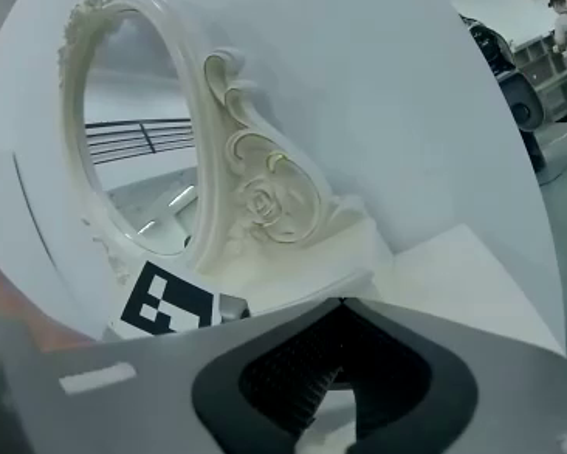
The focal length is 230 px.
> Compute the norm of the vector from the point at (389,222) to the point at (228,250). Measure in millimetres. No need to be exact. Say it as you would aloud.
two hundred eighty-three millimetres
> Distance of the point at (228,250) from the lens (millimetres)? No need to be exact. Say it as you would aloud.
four hundred thirty-two millimetres
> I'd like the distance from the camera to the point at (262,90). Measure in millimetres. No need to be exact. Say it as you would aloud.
three hundred fifty-one millimetres
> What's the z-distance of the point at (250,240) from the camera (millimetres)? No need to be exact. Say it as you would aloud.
four hundred five millimetres
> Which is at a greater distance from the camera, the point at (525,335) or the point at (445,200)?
the point at (445,200)
